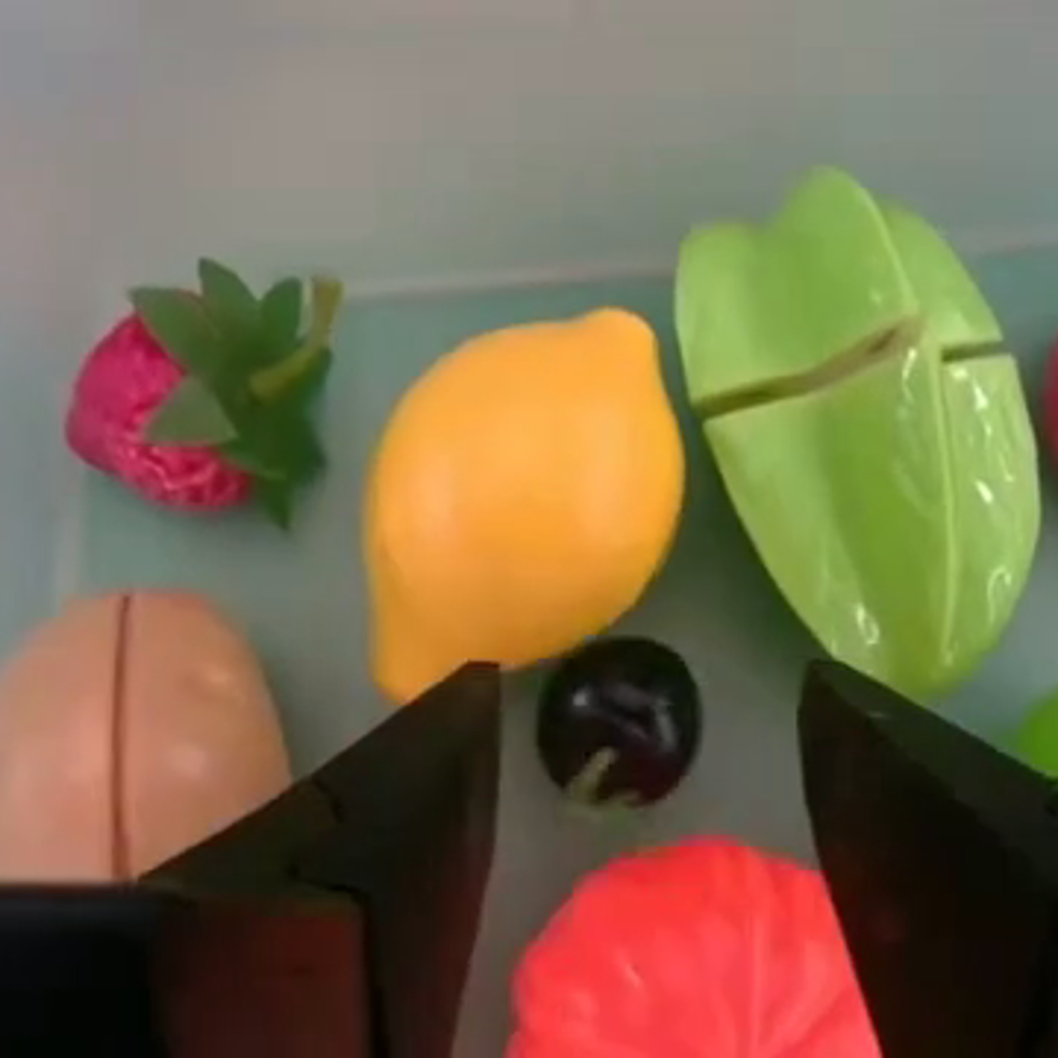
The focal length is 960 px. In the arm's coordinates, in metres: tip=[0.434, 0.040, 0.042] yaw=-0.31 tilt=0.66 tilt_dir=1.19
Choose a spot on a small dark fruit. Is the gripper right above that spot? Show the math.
Small dark fruit: pixel (621, 721)
Going straight down, the gripper lands at: (631, 732)
Offset right in the picture ≈ -0.001 m
Offset up in the picture ≈ 0.001 m
Picture right, in the arm's axes = (cos(yaw), sin(yaw)) = (cos(-0.31), sin(-0.31)) = (0.952, -0.305)
Picture up, in the arm's axes = (-sin(yaw), cos(yaw)) = (0.305, 0.952)
Move = offset right × picture right + offset up × picture up = -0.001 × (0.952, -0.305) + 0.001 × (0.305, 0.952) = (-0.001, 0.001) m
Goal = tip + move = (0.434, 0.040) + (-0.001, 0.001) = (0.433, 0.041) m
Length of the move = √((-0.001)² + 0.001²) = 0.001 m
Lined up (within 0.02 m)? 0.001 < 0.02, so yes
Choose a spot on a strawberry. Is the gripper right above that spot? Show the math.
Strawberry: pixel (195, 398)
Going straight down, the gripper lands at: (631, 732)
Offset right in the picture ≈ -0.062 m
Offset up in the picture ≈ 0.043 m
Picture right, in the arm's axes = (cos(yaw), sin(yaw)) = (cos(-0.31), sin(-0.31)) = (0.952, -0.305)
Picture up, in the arm's axes = (-sin(yaw), cos(yaw)) = (0.305, 0.952)
Move = offset right × picture right + offset up × picture up = -0.062 × (0.952, -0.305) + 0.043 × (0.305, 0.952) = (-0.046, 0.060) m
Goal = tip + move = (0.434, 0.040) + (-0.046, 0.060) = (0.388, 0.100) m
Length of the move = √((-0.046)² + 0.060²) = 0.076 m
Lined up (within 0.02 m)? 0.076 ≥ 0.02, so no
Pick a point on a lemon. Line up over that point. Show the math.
Lemon: pixel (518, 501)
Going straight down, the gripper lands at: (631, 732)
Offset right in the picture ≈ -0.016 m
Offset up in the picture ≈ 0.026 m
Picture right, in the arm's axes = (cos(yaw), sin(yaw)) = (cos(-0.31), sin(-0.31)) = (0.952, -0.305)
Picture up, in the arm's axes = (-sin(yaw), cos(yaw)) = (0.305, 0.952)
Move = offset right × picture right + offset up × picture up = -0.016 × (0.952, -0.305) + 0.026 × (0.305, 0.952) = (-0.007, 0.030) m
Goal = tip + move = (0.434, 0.040) + (-0.007, 0.030) = (0.427, 0.070) m
Length of the move = √((-0.007)² + 0.030²) = 0.031 m
Lined up before the move (within 0.02 m)? 0.031 ≥ 0.02, so no
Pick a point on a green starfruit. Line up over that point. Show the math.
Green starfruit: pixel (856, 412)
Going straight down, the gripper lands at: (631, 732)
Offset right in the picture ≈ 0.029 m
Offset up in the picture ≈ 0.040 m
Picture right, in the arm's axes = (cos(yaw), sin(yaw)) = (cos(-0.31), sin(-0.31)) = (0.952, -0.305)
Picture up, in the arm's axes = (-sin(yaw), cos(yaw)) = (0.305, 0.952)
Move = offset right × picture right + offset up × picture up = 0.029 × (0.952, -0.305) + 0.040 × (0.305, 0.952) = (0.040, 0.029) m
Goal = tip + move = (0.434, 0.040) + (0.040, 0.029) = (0.474, 0.069) m
Length of the move = √(0.040² + 0.029²) = 0.049 m
Lined up before the move (within 0.02 m)? 0.049 ≥ 0.02, so no
